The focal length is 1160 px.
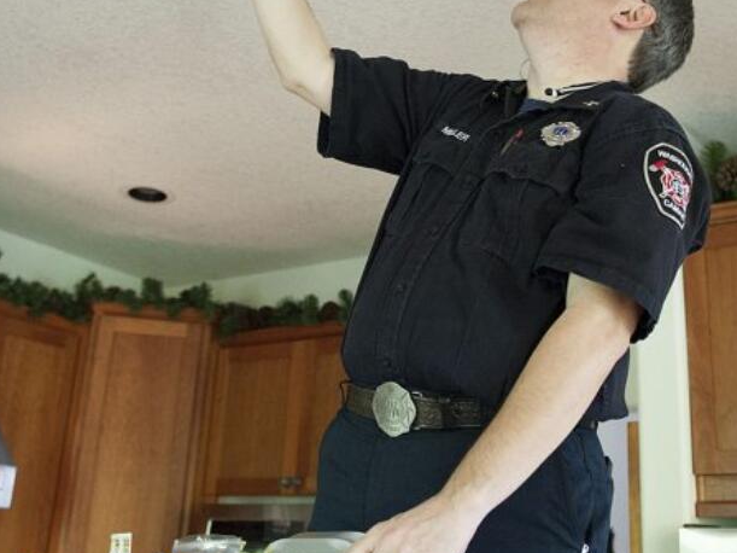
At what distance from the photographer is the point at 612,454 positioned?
3.79 metres

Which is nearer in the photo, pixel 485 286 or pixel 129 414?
pixel 485 286

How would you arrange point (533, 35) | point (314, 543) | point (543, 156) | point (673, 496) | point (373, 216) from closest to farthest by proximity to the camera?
point (314, 543)
point (543, 156)
point (533, 35)
point (673, 496)
point (373, 216)

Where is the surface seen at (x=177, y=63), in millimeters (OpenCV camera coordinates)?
(-540, -603, 3253)

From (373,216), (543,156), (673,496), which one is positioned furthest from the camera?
(373,216)

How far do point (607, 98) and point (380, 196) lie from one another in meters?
2.79

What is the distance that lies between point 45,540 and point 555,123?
3.55 m

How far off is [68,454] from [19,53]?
1752 mm

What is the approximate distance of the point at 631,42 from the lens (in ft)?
5.01

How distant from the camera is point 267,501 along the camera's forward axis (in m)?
4.46

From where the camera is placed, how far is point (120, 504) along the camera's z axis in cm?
445

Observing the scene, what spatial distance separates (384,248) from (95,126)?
2.62m

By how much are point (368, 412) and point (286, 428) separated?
3.29 m

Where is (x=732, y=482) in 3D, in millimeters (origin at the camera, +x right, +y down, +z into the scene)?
(959, 539, 3063)

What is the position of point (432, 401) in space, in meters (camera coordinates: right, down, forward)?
(0.06, 0.12, 1.16)

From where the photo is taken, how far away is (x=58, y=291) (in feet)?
14.7

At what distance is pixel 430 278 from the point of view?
1.22 meters

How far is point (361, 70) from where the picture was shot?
5.06ft

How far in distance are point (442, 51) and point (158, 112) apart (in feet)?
3.27

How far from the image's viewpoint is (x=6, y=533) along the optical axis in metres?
4.22

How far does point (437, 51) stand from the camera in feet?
10.1

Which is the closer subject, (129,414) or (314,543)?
(314,543)

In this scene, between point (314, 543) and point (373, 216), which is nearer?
point (314, 543)
